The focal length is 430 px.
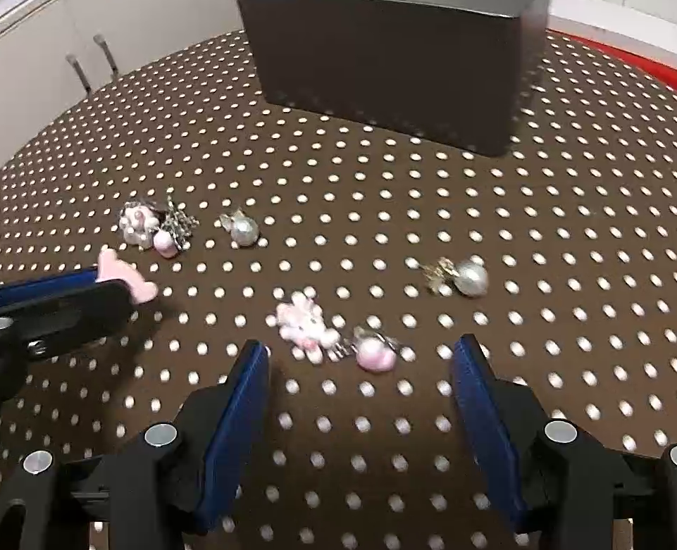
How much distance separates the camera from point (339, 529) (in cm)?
10.9

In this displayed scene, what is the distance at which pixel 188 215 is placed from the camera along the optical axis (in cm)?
19.3

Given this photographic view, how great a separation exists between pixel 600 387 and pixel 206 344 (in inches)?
5.36

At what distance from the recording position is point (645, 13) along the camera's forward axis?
3.162ft

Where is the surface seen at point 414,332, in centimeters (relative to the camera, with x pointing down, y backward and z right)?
(1.9, -14.2, 2.5)

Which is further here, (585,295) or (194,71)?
(194,71)

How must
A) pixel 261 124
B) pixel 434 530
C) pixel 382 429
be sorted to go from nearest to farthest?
pixel 434 530 < pixel 382 429 < pixel 261 124

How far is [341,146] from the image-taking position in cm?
20.5

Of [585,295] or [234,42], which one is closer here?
[585,295]

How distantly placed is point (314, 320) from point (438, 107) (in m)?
0.110

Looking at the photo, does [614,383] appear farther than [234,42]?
No

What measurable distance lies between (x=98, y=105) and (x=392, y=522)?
13.40 inches

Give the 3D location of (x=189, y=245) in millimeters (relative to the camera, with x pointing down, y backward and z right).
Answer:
(-12, -181, -65)

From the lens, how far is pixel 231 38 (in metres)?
0.315

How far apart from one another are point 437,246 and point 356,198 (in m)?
0.043

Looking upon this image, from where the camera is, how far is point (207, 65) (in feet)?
0.948

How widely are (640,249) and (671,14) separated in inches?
58.25

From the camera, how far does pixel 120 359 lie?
6.01 inches

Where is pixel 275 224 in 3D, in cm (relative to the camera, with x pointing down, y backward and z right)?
(-2.1, -18.0, -2.6)

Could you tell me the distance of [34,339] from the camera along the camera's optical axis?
100 mm

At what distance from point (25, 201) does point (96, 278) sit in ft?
0.525

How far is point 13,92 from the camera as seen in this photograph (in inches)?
22.60

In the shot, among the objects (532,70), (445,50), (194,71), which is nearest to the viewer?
(445,50)
